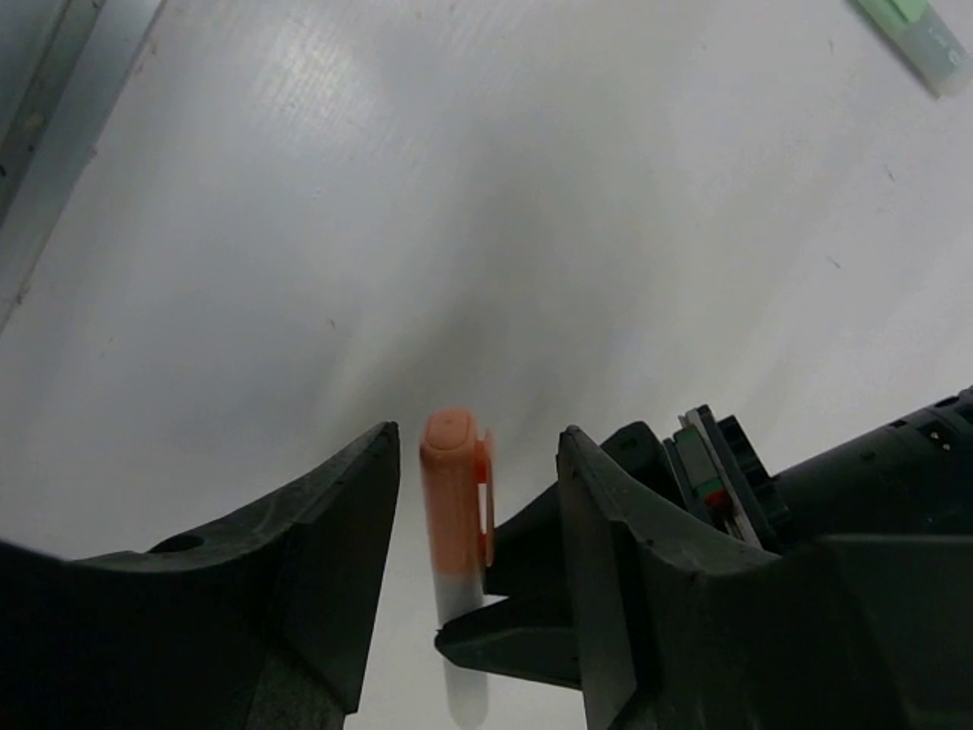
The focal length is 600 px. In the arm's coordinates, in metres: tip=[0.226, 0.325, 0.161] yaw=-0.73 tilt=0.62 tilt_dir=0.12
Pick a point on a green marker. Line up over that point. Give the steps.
Green marker: at (917, 29)
Going straight down, the gripper lands at: (476, 437)
Gap right in the image ≈ 0.321 m
Gap up in the image ≈ 0.112 m
Image right, in the arm's axes = (cos(yaw), sin(yaw)) = (cos(-0.73), sin(-0.73)) = (0.745, -0.667)
Image up, in the arm's axes = (-sin(yaw), cos(yaw)) = (0.667, 0.745)
Move = gap right × image right + gap up × image up = 0.321 × (0.745, -0.667) + 0.112 × (0.667, 0.745) = (0.314, -0.131) m
Target = tip + move = (0.226, 0.325) + (0.314, -0.131) = (0.540, 0.194) m
Distance to move = √(0.314² + (-0.131)²) = 0.340 m
Lined up before the move (within 0.02 m)? 0.340 ≥ 0.02, so no
